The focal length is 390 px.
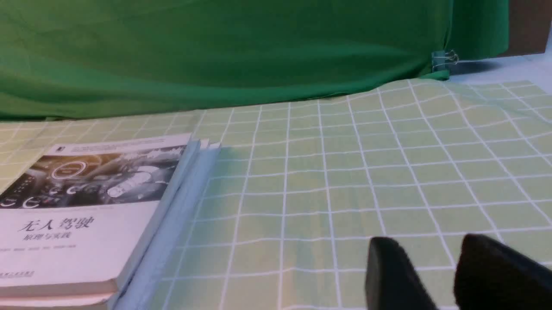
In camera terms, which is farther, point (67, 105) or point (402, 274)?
point (67, 105)

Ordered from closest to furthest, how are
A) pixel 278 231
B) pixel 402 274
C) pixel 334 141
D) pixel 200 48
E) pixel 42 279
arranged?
pixel 402 274
pixel 42 279
pixel 278 231
pixel 334 141
pixel 200 48

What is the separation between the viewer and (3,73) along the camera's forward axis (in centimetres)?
60.4

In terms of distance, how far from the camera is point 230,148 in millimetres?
484

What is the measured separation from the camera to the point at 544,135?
1.348 feet

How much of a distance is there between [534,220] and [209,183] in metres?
0.301

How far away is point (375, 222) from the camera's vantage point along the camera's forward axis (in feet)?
1.114

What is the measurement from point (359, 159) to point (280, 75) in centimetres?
22.8

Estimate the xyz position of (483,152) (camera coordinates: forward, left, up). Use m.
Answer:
(0.404, -0.214, 0.006)

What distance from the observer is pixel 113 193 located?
13.88 inches

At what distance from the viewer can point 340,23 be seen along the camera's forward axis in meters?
0.555

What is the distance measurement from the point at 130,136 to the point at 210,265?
0.971 feet

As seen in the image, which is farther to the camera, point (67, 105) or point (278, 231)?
point (67, 105)

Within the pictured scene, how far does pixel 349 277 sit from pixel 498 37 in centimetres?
46.6

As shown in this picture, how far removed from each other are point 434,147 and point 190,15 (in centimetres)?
37.3

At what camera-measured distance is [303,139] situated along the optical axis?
0.482m

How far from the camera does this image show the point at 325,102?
1.845ft

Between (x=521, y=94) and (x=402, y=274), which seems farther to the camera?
(x=521, y=94)

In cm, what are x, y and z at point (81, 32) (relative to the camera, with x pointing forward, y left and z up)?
(57.8, 28.6, 18.6)

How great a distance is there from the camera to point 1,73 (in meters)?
0.605

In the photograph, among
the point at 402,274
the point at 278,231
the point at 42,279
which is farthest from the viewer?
the point at 278,231

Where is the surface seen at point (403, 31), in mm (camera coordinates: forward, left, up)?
(559, -182, 181)

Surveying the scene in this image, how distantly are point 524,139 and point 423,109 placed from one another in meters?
0.121
